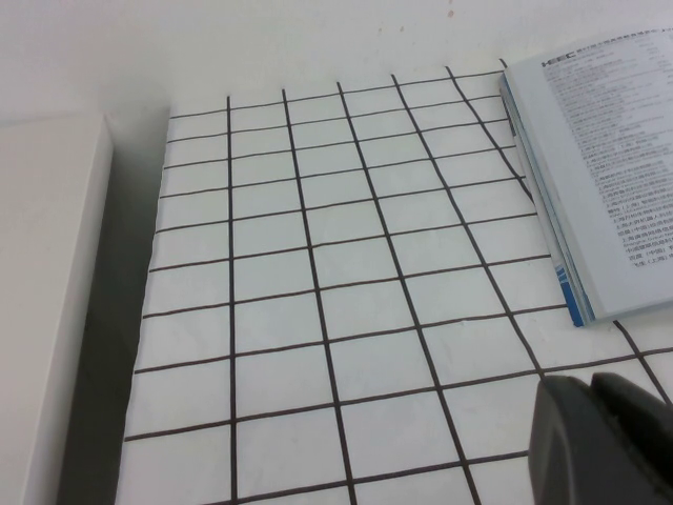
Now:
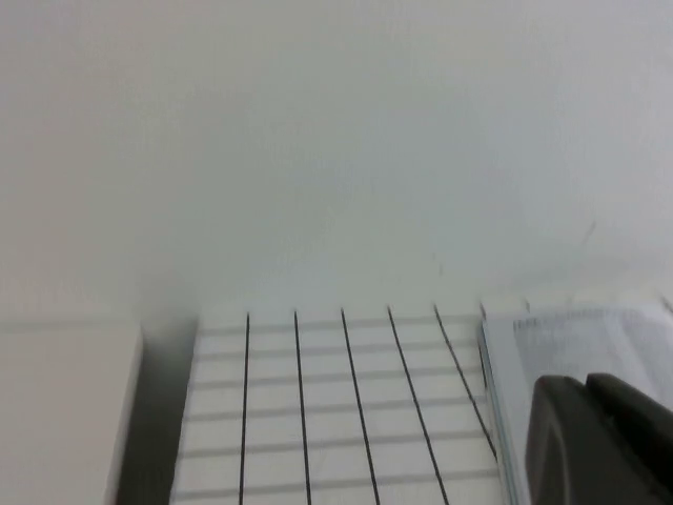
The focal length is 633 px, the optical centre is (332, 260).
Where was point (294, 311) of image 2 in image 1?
[282, 89]
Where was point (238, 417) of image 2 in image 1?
[223, 192]
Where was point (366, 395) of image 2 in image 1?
[372, 158]
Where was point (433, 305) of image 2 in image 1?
[445, 67]
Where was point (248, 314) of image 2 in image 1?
[229, 96]
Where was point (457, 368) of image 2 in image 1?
[479, 122]
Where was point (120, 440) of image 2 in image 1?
[89, 227]
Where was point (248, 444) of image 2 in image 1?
[237, 215]
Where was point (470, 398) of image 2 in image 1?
[496, 147]
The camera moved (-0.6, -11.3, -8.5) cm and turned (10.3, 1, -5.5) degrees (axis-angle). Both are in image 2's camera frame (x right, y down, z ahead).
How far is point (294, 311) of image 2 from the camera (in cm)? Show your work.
Match in image 1: (282, 89)
Lens distortion: small
Corrected for the turn = (282, 89) rotated by (-10.3, -1, 5.5) degrees = (283, 202)
Disparity in y = 202 - 311 = -109 px
Pixels from centre = 202 - 260 = -58 px
Depth = (focal length * move down - pixels from centre * move ahead) / disparity = (633 * (-11.3) - (-58) * (-8.5)) / (-109) = (-7152.9 - 493) / (-109) = -7645.9 / (-109) = 70.1 cm
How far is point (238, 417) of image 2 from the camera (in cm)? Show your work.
Match in image 1: (223, 192)
Lens distortion: small
Corrected for the turn = (223, 192) rotated by (-10.3, -1, 5.5) degrees = (214, 295)
Disparity in y = 295 - 417 = -122 px
Pixels from centre = 295 - 260 = 35 px
Depth = (focal length * move down - pixels from centre * move ahead) / disparity = (633 * (-11.3) - 35 * (-8.5)) / (-122) = (-7152.9 - (-297.5)) / (-122) = -6855.4 / (-122) = 56.2 cm
